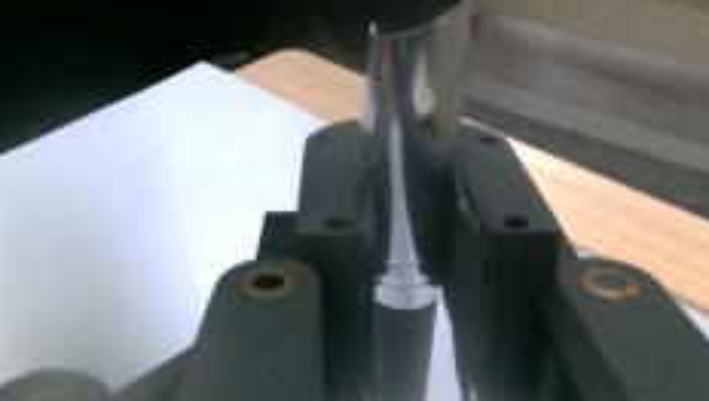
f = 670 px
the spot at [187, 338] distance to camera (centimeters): 35.8
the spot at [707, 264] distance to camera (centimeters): 39.9
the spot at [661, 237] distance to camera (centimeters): 42.0
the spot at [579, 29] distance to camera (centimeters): 148.9
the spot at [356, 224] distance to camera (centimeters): 7.8
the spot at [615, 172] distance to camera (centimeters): 153.4
